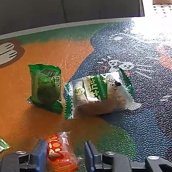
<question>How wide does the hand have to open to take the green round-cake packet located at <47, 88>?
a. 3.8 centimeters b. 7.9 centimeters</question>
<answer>a. 3.8 centimeters</answer>
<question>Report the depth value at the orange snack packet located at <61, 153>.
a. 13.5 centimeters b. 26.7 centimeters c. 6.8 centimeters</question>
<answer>a. 13.5 centimeters</answer>
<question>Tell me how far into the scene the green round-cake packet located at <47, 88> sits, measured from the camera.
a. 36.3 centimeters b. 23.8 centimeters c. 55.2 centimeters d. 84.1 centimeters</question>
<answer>b. 23.8 centimeters</answer>
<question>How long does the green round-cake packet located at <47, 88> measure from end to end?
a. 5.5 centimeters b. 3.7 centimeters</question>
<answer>a. 5.5 centimeters</answer>
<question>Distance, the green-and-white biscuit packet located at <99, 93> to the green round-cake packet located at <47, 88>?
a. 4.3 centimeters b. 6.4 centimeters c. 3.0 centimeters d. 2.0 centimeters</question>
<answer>b. 6.4 centimeters</answer>
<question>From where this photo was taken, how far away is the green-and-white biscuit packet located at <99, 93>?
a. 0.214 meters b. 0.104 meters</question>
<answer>a. 0.214 meters</answer>
